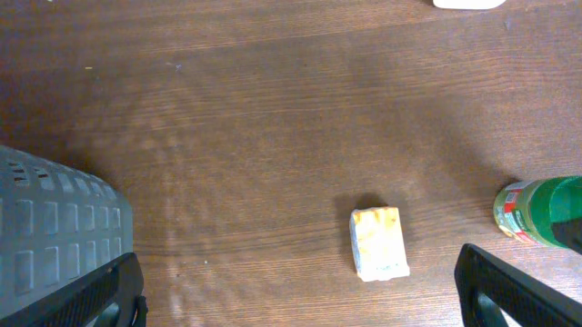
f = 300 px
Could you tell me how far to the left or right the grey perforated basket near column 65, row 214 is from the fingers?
That's 18.5 centimetres to the left.
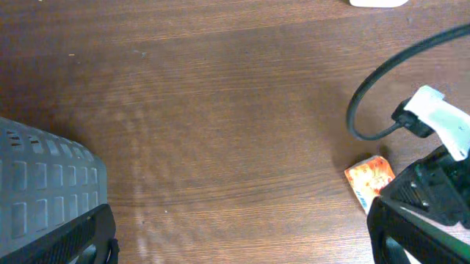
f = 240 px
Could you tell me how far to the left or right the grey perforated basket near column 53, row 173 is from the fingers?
That's 18.5 centimetres to the left.
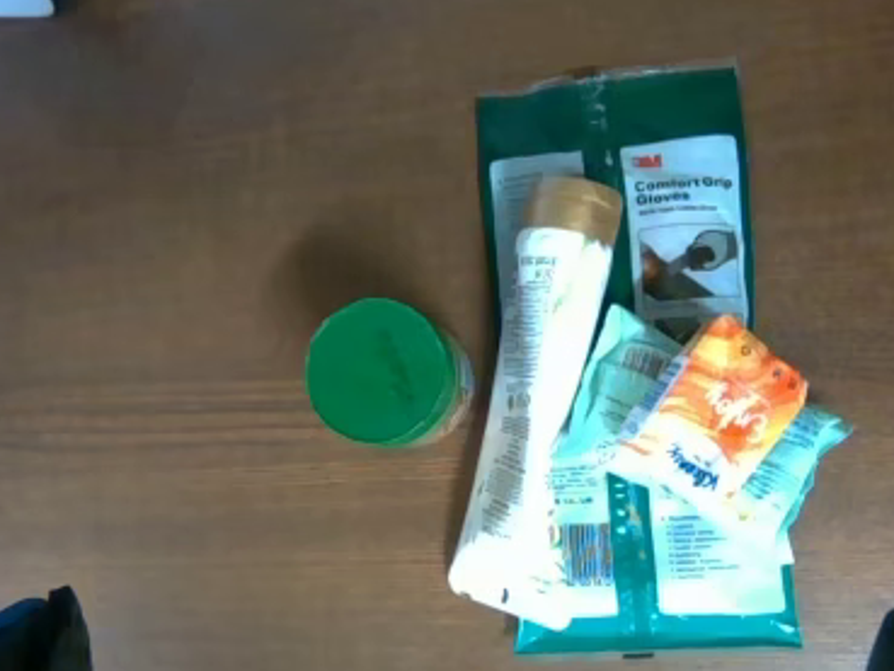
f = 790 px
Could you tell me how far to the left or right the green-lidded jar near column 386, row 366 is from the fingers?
That's 3.4 centimetres to the left.
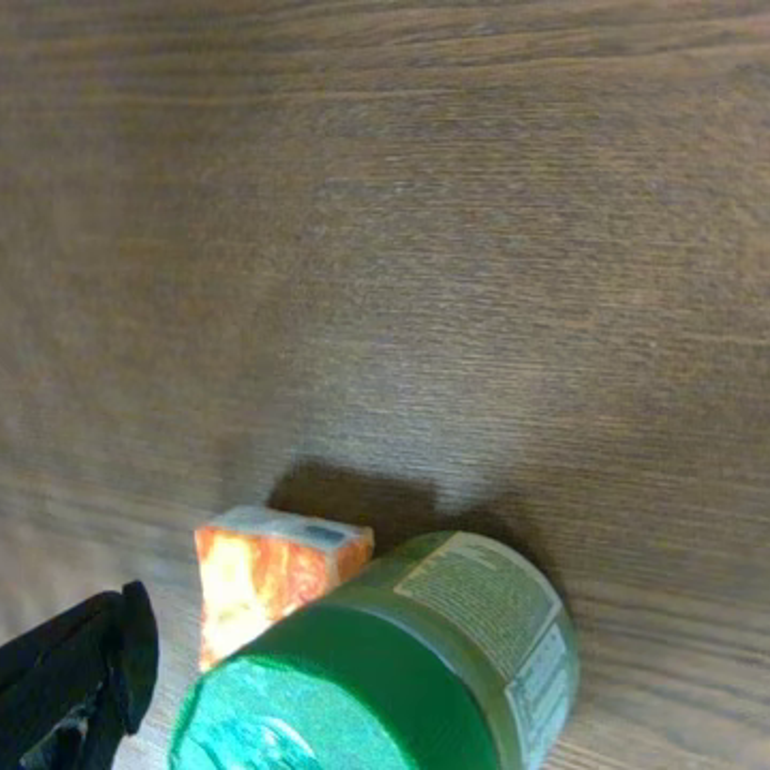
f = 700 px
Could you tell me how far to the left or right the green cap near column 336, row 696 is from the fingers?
That's 2.1 centimetres to the left.
